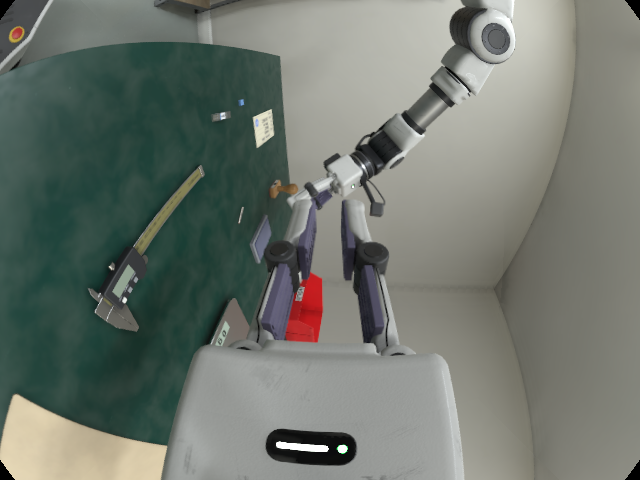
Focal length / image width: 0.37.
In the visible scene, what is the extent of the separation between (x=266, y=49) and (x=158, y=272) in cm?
141.0

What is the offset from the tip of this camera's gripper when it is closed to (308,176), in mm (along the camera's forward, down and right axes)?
(1416, -426, -83)

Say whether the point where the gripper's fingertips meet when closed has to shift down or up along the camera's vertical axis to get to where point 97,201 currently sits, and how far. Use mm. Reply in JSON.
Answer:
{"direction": "up", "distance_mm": 30}

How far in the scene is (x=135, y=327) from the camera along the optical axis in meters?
0.19

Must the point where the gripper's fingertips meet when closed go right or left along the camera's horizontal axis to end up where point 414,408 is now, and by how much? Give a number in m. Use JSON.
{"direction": "right", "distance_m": 0.017}

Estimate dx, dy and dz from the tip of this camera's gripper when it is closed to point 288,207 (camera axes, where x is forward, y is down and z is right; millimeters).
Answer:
(701, -112, -119)

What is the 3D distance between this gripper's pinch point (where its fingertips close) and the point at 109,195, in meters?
0.21

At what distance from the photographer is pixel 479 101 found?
1018 mm

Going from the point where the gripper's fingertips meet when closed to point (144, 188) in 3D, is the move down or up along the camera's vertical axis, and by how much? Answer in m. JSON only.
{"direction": "up", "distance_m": 0.052}

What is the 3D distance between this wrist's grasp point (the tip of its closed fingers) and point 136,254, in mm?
205

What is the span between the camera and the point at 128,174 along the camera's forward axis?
18.1cm

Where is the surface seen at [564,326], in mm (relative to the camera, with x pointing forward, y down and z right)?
(900, 602, 1702)

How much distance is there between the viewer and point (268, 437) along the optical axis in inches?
1.43

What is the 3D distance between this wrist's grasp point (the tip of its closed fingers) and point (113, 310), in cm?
23.0

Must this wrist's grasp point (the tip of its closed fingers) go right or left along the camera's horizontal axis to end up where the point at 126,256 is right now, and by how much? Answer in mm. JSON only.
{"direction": "left", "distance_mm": 199}

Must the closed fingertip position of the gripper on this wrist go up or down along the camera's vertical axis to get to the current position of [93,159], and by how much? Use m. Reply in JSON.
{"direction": "up", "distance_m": 0.068}

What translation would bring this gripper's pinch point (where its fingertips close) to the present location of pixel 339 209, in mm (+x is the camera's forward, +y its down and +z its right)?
(1548, -215, 137)

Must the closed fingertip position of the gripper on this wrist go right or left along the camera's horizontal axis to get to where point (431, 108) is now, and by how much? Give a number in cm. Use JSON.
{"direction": "right", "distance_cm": 19.2}

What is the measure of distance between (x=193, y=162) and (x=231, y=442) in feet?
1.13

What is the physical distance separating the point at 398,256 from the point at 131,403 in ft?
6.34
